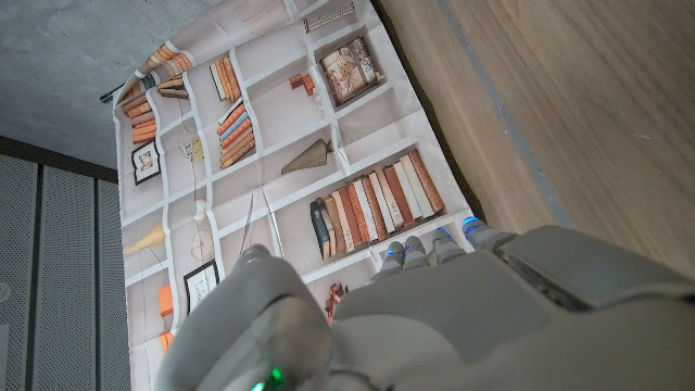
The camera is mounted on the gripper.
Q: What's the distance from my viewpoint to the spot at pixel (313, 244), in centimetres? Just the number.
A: 51.6
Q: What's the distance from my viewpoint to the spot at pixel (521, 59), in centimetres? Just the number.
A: 20.5
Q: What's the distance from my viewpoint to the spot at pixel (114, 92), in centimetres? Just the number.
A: 81.3
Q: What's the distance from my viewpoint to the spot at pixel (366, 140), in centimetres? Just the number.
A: 52.1
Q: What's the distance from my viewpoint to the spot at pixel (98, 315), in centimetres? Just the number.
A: 109.7
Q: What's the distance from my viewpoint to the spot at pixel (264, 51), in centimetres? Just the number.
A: 66.7
